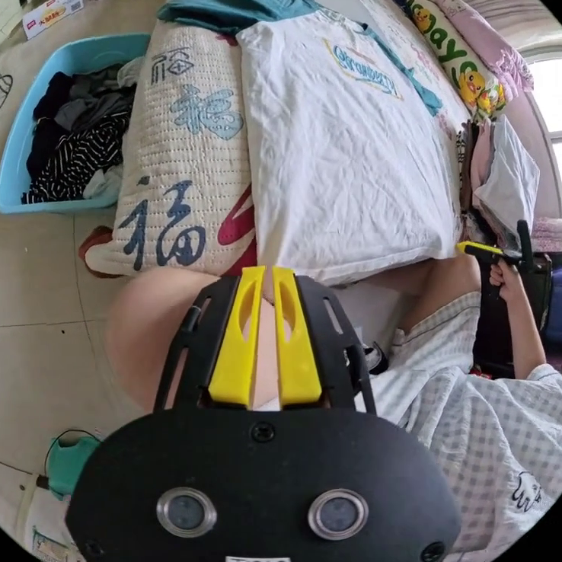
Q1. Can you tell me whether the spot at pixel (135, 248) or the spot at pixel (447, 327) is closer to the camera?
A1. the spot at pixel (135, 248)

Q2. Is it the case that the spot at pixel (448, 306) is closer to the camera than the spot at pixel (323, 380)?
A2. no

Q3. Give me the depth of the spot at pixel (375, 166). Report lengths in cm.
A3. 29.0 cm

